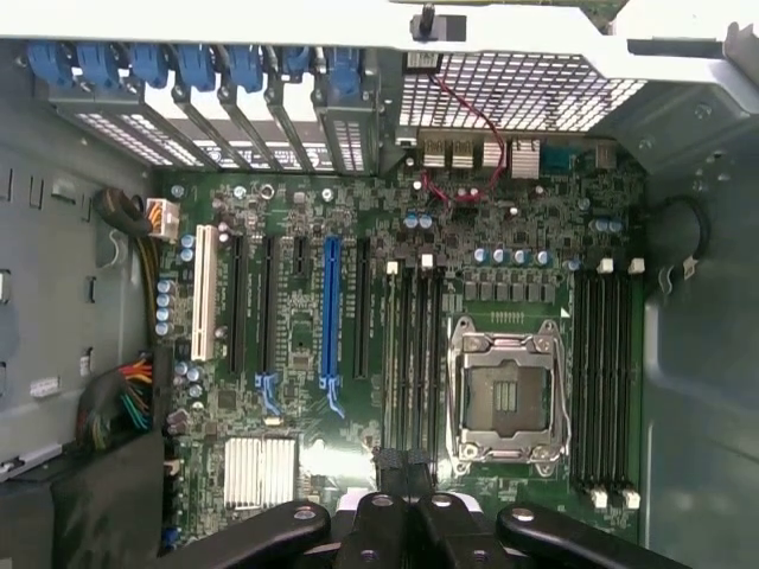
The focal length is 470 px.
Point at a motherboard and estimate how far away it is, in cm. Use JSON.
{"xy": [349, 319], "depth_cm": 31.2}
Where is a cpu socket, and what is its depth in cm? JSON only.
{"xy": [506, 385], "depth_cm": 30.9}
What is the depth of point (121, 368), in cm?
26.6
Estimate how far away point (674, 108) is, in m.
0.21
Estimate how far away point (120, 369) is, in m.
0.26
